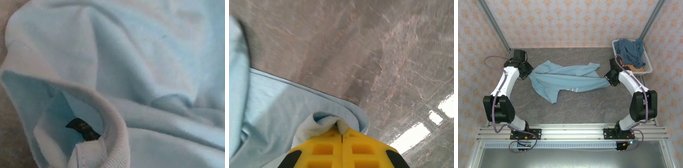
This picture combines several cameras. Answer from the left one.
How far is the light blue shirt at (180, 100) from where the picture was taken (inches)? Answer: Estimated at 10.7 in.
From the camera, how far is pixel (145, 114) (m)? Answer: Somewhere near 0.251 m.
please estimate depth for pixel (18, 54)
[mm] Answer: Around 222 mm.
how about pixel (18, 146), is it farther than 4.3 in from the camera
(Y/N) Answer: Y
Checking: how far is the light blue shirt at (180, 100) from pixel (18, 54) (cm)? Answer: It's about 12.9 cm.
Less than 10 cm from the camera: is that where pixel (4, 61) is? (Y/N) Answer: N
